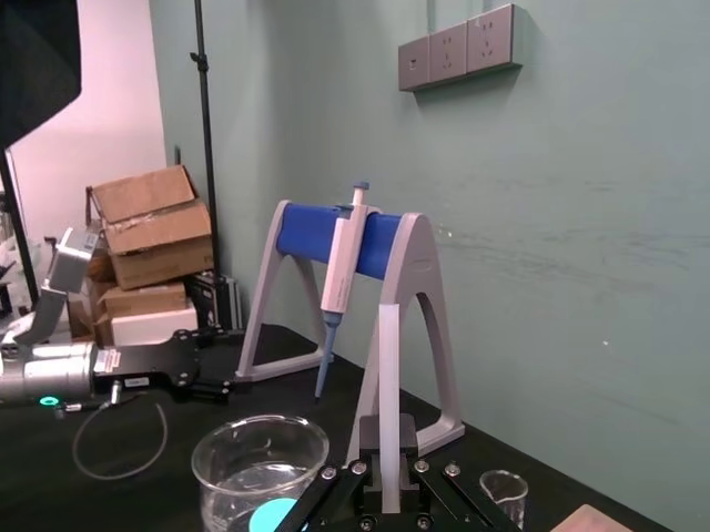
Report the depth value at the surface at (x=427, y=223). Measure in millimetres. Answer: 435 millimetres
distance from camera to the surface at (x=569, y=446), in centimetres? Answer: 73.5 centimetres
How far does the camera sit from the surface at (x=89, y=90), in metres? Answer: 2.217 metres
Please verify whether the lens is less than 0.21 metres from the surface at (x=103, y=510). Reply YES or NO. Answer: NO
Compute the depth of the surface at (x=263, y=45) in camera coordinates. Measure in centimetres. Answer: 136.2 centimetres
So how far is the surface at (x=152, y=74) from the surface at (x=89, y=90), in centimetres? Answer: 32.9 centimetres
